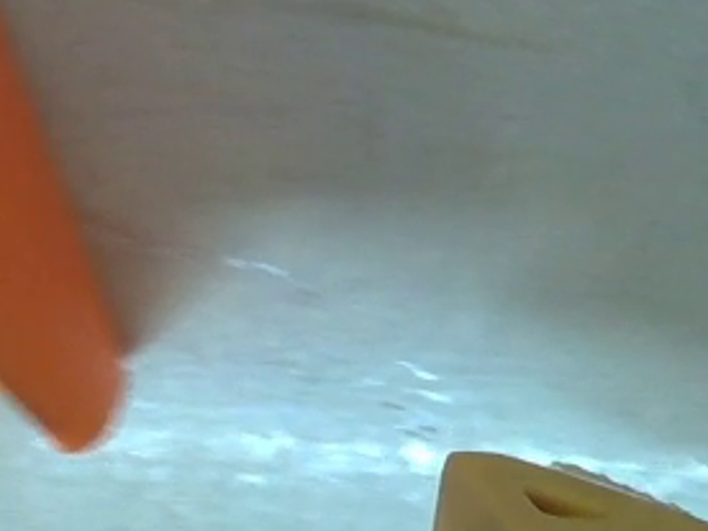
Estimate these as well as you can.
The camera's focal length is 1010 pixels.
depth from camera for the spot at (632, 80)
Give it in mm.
109 mm
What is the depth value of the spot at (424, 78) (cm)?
11.3 cm
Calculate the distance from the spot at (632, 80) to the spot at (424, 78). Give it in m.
0.021 m
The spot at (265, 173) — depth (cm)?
12.0 cm
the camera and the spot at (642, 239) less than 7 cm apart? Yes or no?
No
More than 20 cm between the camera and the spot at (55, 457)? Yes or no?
No
